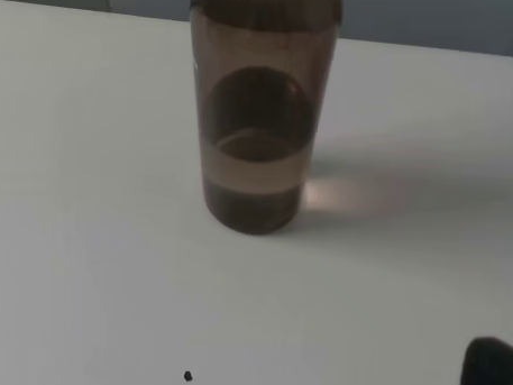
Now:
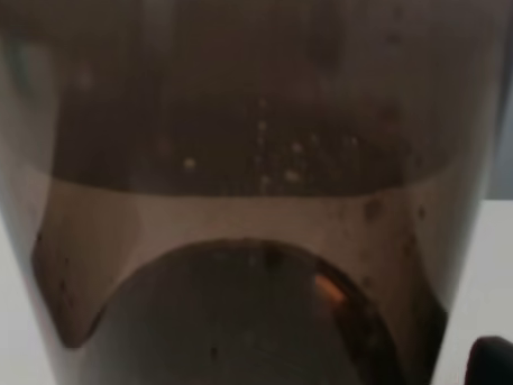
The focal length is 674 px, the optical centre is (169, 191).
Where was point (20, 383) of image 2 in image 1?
[148, 118]
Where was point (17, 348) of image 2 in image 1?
[145, 101]
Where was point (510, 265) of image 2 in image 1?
[409, 80]
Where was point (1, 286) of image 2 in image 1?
[134, 67]
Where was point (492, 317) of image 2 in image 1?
[388, 106]
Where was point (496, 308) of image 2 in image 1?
[392, 102]
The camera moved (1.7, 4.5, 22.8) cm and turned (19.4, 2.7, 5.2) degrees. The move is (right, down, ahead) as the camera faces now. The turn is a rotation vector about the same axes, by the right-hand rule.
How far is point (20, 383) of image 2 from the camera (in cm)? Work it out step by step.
Same point in image 1: (148, 118)
Lens distortion: small
Without the rotation = (148, 118) rotated by (-19.4, -2.7, -5.2) degrees = (119, 353)
Disparity in x = 119 − 20 = 99 px
Pixels from centre = 119 − 169 = -50 px
Depth = (focal length × move right − pixels from centre × move ahead) / disparity = (674 × 1.7 − (-50) × 22.8) / 99 = (1145.8 − (-1140)) / 99 = 2285.8 / 99 = 23.1 cm
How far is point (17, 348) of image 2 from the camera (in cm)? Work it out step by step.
Same point in image 1: (145, 101)
Lens distortion: small
Without the rotation = (145, 101) rotated by (-19.4, -2.7, -5.2) degrees = (115, 336)
Disparity in x = 115 − 17 = 98 px
Pixels from centre = 115 − 169 = -54 px
Depth = (focal length × move right − pixels from centre × move ahead) / disparity = (674 × 1.7 − (-54) × 22.8) / 98 = (1145.8 − (-1231.2)) / 98 = 2377 / 98 = 24.3 cm
